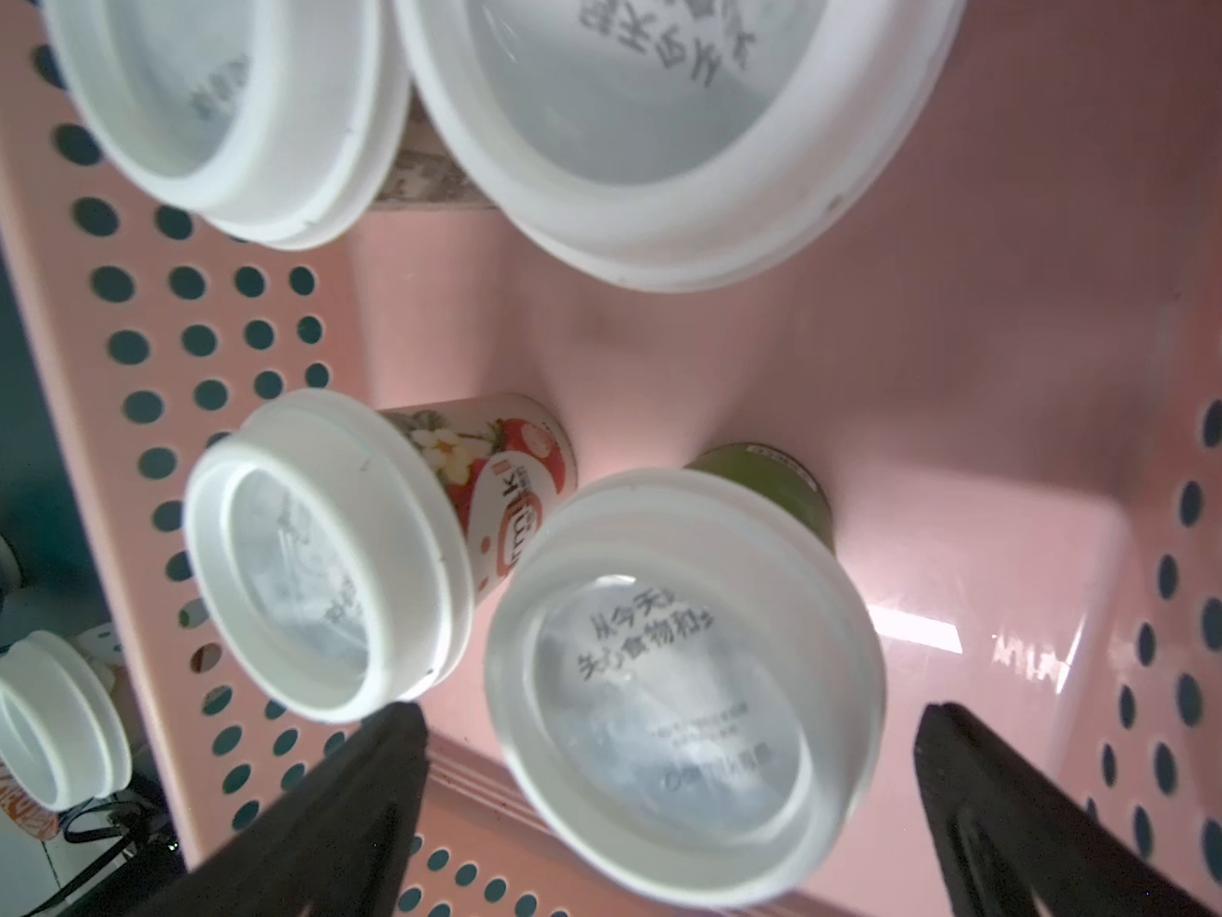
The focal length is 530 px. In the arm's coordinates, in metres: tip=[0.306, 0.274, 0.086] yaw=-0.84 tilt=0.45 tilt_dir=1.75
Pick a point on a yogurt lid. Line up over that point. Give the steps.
Yogurt lid: pixel (683, 665)
Where the gripper would land: (664, 737)
Offset right in the image ~ 0.005 m
Offset up in the image ~ 0.017 m
Image right, in the arm's axes = (cos(yaw), sin(yaw)) = (cos(-0.84), sin(-0.84)) = (0.667, -0.745)
Image up, in the arm's axes = (-sin(yaw), cos(yaw)) = (0.745, 0.667)
Move = offset right * image right + offset up * image up = 0.005 * (0.667, -0.745) + 0.017 * (0.745, 0.667) = (0.016, 0.008) m
New position = tip + move = (0.306, 0.274) + (0.016, 0.008) = (0.322, 0.282) m
Length of the move = sqrt(0.016**2 + 0.008**2) = 0.018 m
Lined up before moving (within 0.02 m)? 0.018 < 0.02, so yes
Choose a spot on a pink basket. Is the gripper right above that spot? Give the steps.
Pink basket: pixel (1068, 362)
Where the gripper would land: (664, 737)
Offset right in the image ~ 0.068 m
Offset up in the image ~ 0.060 m
Image right, in the arm's axes = (cos(yaw), sin(yaw)) = (cos(-0.84), sin(-0.84)) = (0.667, -0.745)
Image up, in the arm's axes = (-sin(yaw), cos(yaw)) = (0.745, 0.667)
Move = offset right * image right + offset up * image up = 0.068 * (0.667, -0.745) + 0.060 * (0.745, 0.667) = (0.090, -0.011) m
New position = tip + move = (0.306, 0.274) + (0.090, -0.011) = (0.396, 0.263) m
Length of the move = sqrt(0.090**2 + (-0.011)**2) = 0.091 m
Lined up (within 0.02 m)? 0.091 >= 0.02, so no
